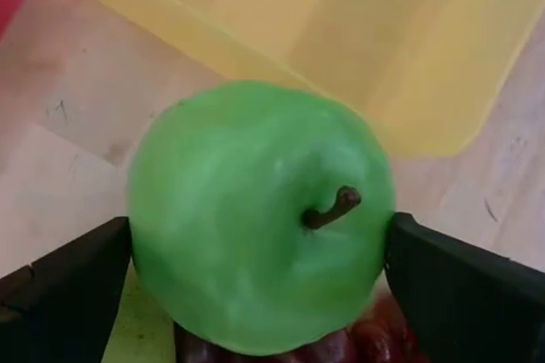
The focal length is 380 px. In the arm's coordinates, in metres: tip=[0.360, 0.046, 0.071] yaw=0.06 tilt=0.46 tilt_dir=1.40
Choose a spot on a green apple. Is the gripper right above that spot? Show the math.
Green apple: at (250, 217)
Spot straight below the gripper: (253, 229)
Offset right in the image: about -0.007 m
Offset up in the image: about 0.005 m
Image right, in the arm's axes = (cos(yaw), sin(yaw)) = (cos(0.06), sin(0.06)) = (0.998, 0.060)
Image up, in the arm's axes = (-sin(yaw), cos(yaw)) = (-0.060, 0.998)
Move = offset right * image right + offset up * image up = -0.007 * (0.998, 0.060) + 0.005 * (-0.060, 0.998) = (-0.007, 0.005) m
New position = tip + move = (0.360, 0.046) + (-0.007, 0.005) = (0.353, 0.051) m
Length of the move = sqrt((-0.007)^2 + 0.005^2) = 0.009 m
Lined up (within 0.02 m)? 0.009 < 0.02, so yes
